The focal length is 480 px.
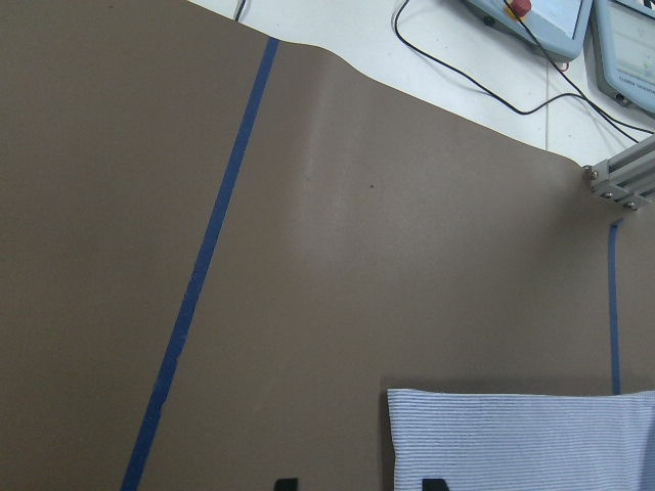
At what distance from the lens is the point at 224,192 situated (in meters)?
0.377

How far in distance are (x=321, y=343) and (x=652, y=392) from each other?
33.9 centimetres

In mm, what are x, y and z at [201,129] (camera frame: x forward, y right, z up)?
(387, -103, 97)

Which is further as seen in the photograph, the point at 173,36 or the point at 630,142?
the point at 630,142

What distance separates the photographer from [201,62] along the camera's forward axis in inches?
16.03

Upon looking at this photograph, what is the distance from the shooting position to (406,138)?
45.8cm

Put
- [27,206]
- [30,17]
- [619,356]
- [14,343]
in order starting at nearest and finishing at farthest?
1. [14,343]
2. [27,206]
3. [30,17]
4. [619,356]

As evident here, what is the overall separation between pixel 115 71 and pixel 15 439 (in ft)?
0.897

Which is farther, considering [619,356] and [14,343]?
[619,356]

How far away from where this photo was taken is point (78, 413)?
0.297m

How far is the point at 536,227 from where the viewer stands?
47.8cm

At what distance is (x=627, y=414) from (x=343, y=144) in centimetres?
36.3

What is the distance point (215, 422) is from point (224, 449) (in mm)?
18

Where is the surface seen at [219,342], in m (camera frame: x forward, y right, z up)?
(0.339, -0.077, -0.067)

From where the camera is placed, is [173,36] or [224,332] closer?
[224,332]

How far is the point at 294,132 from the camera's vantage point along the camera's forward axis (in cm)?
41.6

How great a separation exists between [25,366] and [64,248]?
80 millimetres

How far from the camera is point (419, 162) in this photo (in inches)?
17.85

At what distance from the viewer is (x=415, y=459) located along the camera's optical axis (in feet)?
1.179

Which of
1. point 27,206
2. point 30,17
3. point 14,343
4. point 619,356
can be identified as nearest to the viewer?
point 14,343

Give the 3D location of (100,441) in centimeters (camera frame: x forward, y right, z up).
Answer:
(29.6, -14.2, -12.1)

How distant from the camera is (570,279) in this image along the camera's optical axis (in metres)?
0.471

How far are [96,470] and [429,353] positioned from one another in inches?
9.94
